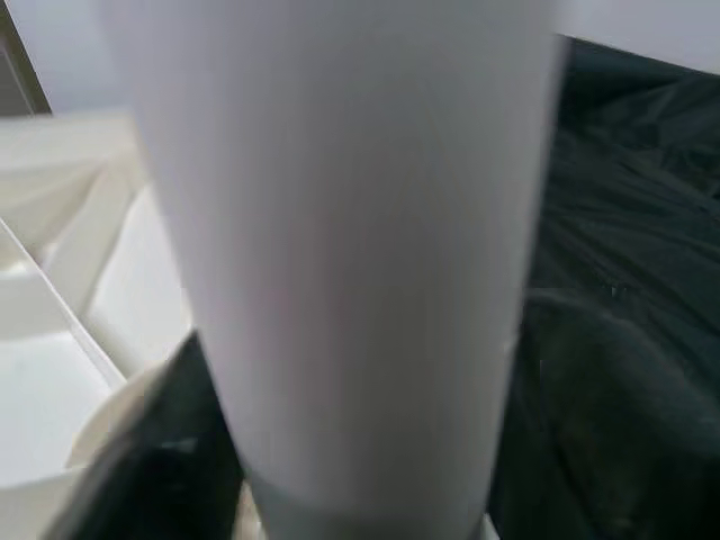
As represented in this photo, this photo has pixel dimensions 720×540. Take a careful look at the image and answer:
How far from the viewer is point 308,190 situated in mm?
49

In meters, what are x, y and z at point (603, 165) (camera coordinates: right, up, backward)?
(0.174, 0.069, -0.326)

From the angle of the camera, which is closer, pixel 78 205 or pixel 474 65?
pixel 474 65

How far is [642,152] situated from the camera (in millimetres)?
341

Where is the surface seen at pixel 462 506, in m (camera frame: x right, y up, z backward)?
(0.014, -0.033, -0.062)

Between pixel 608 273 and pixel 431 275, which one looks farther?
pixel 608 273

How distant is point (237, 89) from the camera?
47mm

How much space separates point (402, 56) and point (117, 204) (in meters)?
0.320

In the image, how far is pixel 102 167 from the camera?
35.1cm

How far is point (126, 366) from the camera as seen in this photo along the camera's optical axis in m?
0.184

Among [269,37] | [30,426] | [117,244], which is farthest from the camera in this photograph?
[117,244]

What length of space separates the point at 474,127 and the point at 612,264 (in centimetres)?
19.7

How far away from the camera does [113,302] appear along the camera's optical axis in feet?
0.732

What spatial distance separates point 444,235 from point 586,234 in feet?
0.727

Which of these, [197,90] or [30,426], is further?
[30,426]

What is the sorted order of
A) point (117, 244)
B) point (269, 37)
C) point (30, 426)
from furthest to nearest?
point (117, 244) → point (30, 426) → point (269, 37)

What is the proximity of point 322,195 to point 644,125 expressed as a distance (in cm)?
42.2

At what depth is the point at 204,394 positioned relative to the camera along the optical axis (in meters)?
0.062

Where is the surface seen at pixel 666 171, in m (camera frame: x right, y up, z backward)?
(0.209, 0.062, -0.311)

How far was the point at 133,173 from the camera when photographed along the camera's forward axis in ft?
1.167

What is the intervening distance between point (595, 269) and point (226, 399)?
202 mm

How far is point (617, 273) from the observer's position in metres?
0.212

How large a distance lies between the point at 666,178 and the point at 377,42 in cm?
33.1
